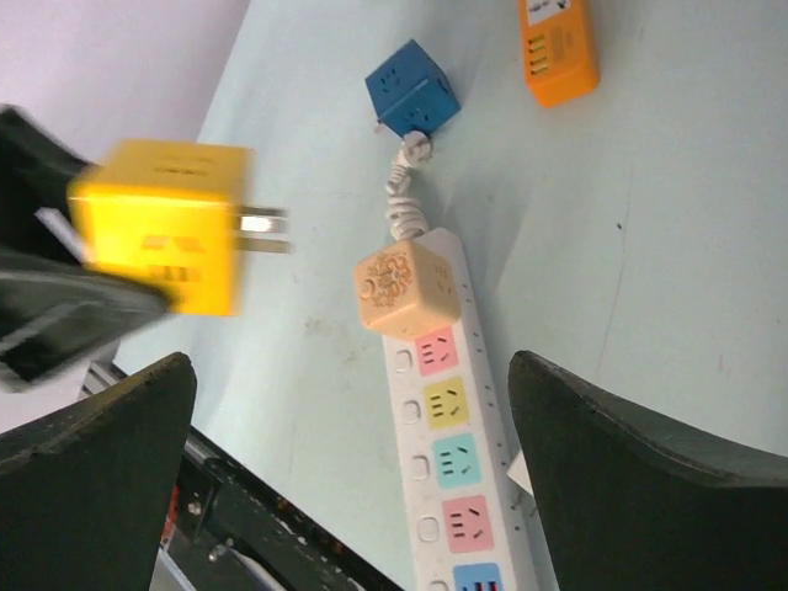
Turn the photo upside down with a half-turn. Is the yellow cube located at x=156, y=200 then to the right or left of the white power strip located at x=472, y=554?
Right
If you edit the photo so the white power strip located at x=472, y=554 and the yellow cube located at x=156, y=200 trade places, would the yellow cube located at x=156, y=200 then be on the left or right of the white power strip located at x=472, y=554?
Right
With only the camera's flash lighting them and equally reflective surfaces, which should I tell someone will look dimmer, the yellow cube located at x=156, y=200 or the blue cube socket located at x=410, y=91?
The blue cube socket
